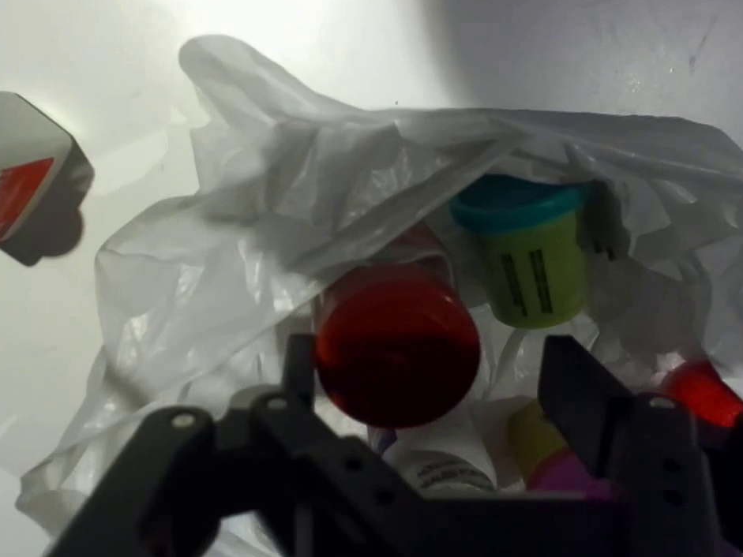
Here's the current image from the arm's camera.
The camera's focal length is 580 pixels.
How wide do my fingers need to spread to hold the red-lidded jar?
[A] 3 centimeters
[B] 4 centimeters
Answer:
B
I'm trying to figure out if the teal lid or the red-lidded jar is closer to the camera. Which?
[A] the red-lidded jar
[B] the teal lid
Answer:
A
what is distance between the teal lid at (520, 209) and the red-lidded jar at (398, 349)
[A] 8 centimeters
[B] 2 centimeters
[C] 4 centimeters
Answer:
A
